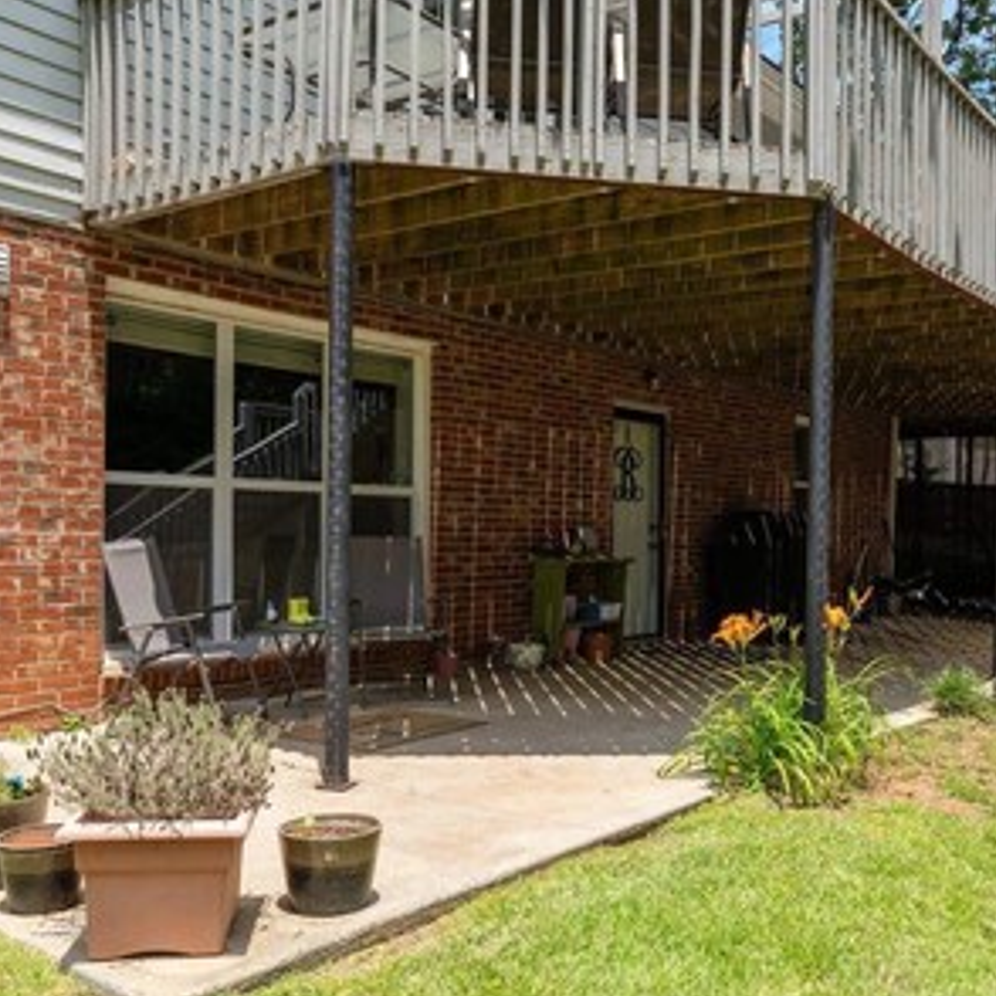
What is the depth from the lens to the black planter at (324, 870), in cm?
334.2
